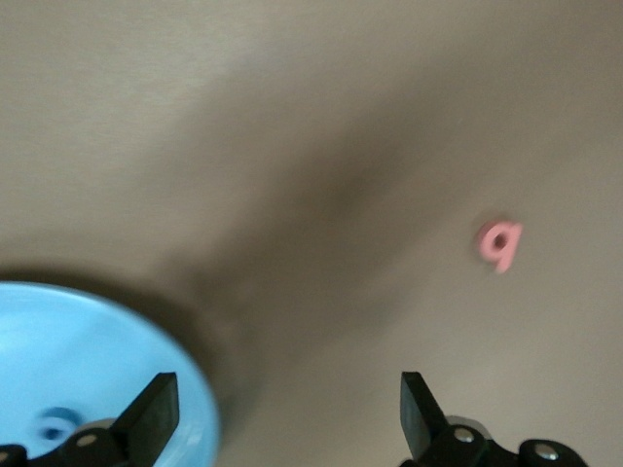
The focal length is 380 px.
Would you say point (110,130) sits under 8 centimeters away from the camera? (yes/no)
No.
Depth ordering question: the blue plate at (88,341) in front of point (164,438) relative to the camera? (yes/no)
No.
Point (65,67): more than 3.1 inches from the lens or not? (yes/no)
Yes.
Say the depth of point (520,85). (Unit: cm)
Roughly 21.5 centimeters from the viewpoint.
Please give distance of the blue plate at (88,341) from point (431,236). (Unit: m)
My estimate is 0.213 meters.
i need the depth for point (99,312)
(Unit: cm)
It's roughly 19.5 centimeters from the lens.
